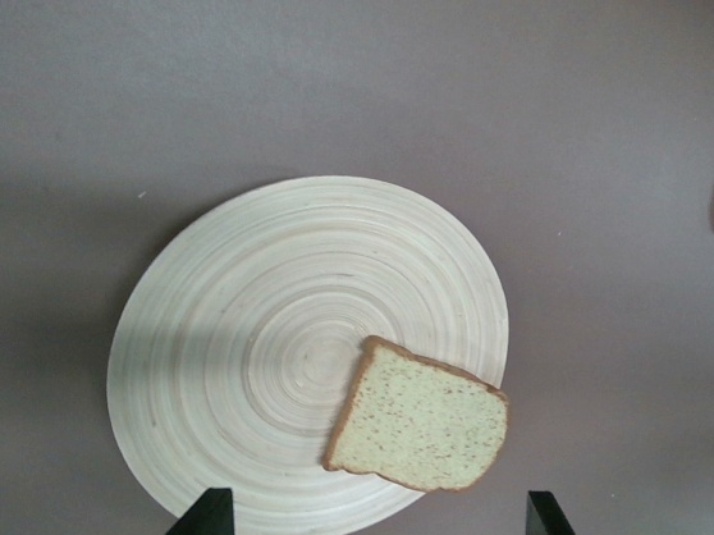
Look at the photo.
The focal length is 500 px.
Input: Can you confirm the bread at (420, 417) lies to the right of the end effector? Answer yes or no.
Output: Yes
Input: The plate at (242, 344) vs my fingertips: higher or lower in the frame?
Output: Higher
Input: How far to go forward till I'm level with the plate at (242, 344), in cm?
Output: 19.8 cm
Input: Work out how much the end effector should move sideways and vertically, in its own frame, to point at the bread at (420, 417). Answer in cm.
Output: 1.6 cm to the right / 4.6 cm down
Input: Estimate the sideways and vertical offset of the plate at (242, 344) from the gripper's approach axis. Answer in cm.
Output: 11.4 cm to the left / 2.2 cm up
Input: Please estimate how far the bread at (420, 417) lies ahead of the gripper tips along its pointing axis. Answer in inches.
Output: 9.6 in
